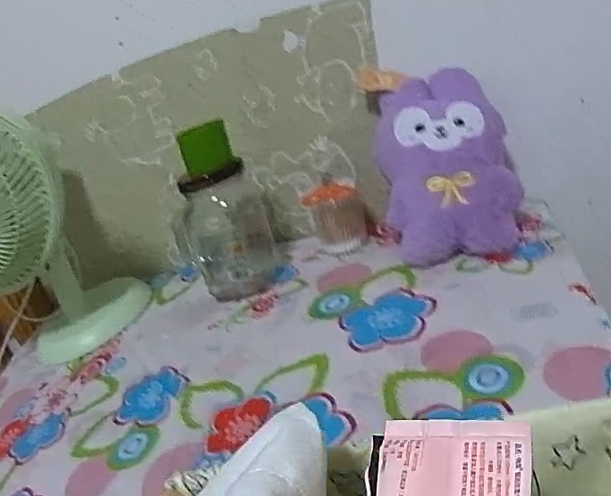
* **depth reading for the point at (34, 162):** 506 millimeters
* **the point at (158, 410) vs the point at (162, 474) closest:** the point at (162, 474)
* **distance the point at (307, 141) to the point at (315, 148):** 13 millimeters
* **the point at (428, 491)-the point at (307, 141) closer to camera:** the point at (428, 491)
